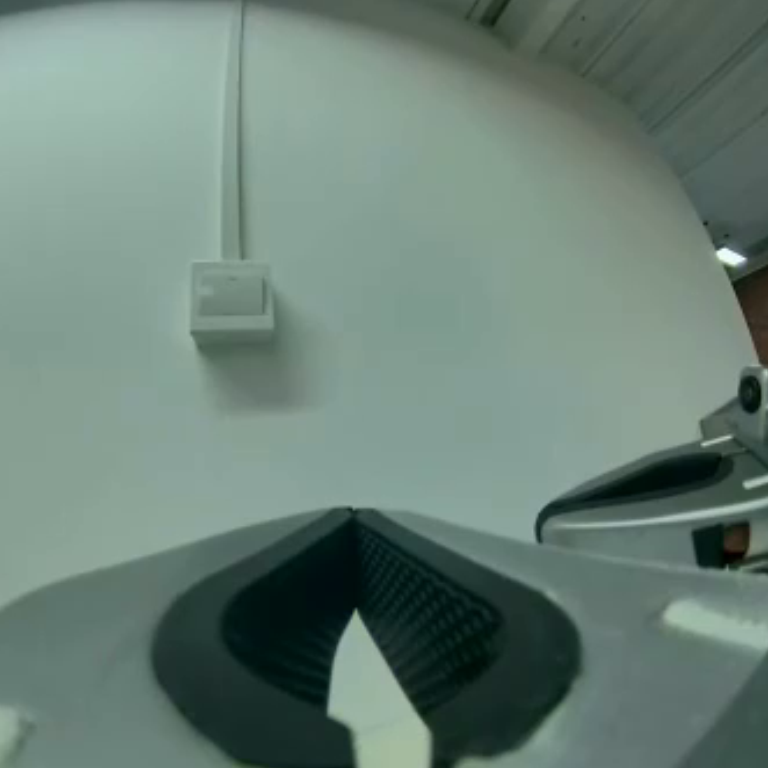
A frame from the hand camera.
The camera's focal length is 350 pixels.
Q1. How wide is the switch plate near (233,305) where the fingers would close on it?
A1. roughly 8.2 centimeters

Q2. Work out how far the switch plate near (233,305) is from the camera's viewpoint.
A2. roughly 34.2 centimeters

